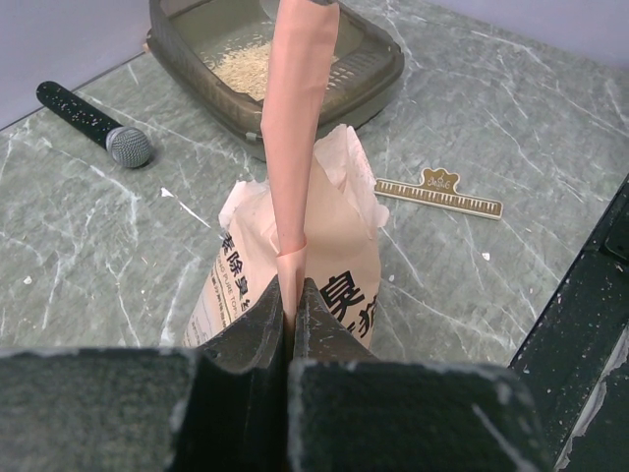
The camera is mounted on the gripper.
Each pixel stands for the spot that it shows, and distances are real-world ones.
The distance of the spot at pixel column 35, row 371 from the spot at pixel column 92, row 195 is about 52.5 cm.
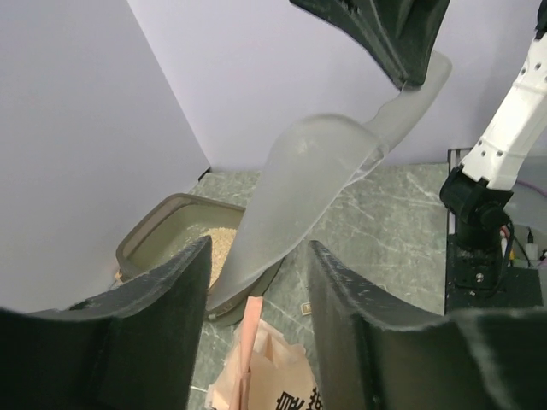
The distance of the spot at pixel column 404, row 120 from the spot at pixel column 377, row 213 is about 54.4 cm.
